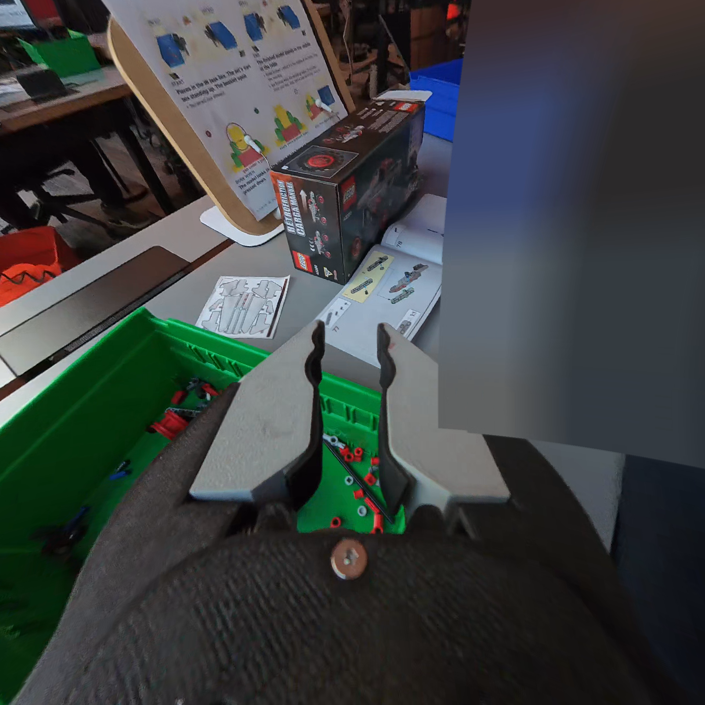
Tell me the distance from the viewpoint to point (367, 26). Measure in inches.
117.9 in

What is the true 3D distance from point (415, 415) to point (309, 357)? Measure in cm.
4.3 cm

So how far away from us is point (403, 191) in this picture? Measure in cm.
48.5 cm

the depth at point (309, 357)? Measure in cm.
10.6 cm

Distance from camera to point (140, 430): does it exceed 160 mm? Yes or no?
yes

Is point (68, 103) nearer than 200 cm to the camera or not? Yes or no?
yes

